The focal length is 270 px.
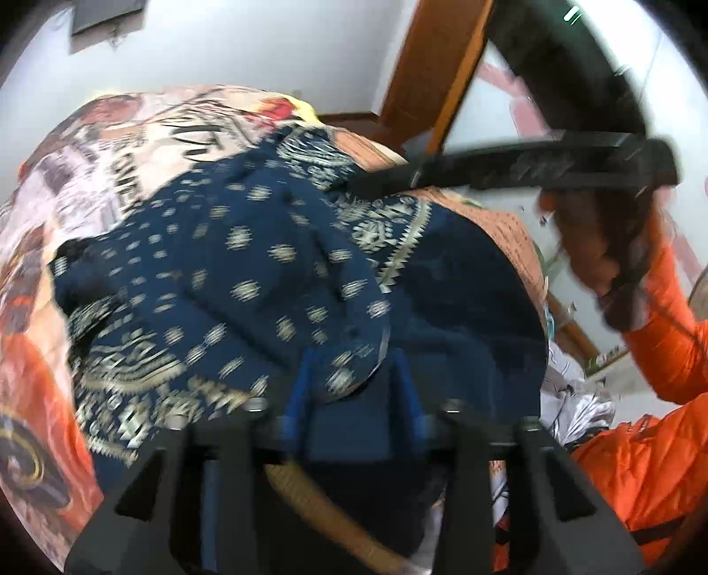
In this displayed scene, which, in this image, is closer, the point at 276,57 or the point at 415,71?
the point at 276,57

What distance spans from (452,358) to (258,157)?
1.017ft

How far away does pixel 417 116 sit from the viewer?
1.806 metres

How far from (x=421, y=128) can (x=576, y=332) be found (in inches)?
69.86

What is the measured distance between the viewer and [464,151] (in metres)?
0.105

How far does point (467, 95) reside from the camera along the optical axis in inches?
38.97

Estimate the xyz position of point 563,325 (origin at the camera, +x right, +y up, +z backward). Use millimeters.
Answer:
(1001, -196, -1008)

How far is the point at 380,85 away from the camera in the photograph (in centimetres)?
190.1

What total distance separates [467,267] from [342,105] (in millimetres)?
2262

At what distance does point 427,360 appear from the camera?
0.135 meters

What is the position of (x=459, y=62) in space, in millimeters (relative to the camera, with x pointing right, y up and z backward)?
(732, 1552, -1309)

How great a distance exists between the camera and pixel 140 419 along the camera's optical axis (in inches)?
5.07

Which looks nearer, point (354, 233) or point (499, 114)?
point (354, 233)

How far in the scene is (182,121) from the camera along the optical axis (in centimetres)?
32.0

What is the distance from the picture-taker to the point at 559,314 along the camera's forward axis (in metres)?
1.009

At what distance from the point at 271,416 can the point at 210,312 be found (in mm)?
108

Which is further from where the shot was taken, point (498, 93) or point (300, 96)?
point (300, 96)

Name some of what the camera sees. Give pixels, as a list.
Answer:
- bed (110, 146)
- navy garment (248, 265)
